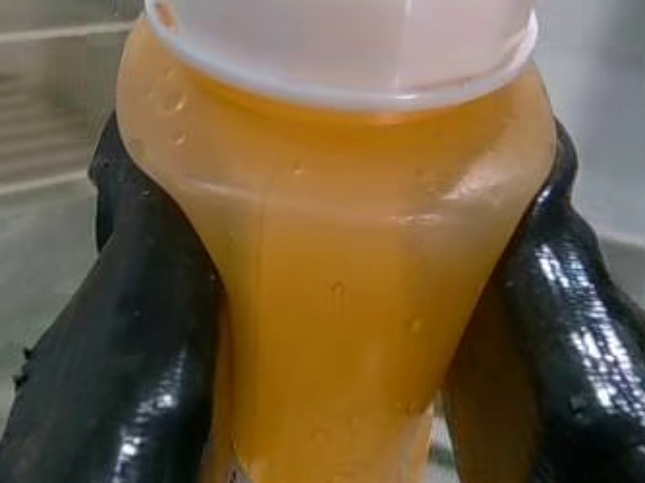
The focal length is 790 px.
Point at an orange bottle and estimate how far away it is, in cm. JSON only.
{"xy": [335, 101], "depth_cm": 6.0}
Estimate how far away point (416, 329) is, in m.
0.068
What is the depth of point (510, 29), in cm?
6.4
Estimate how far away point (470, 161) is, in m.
0.064
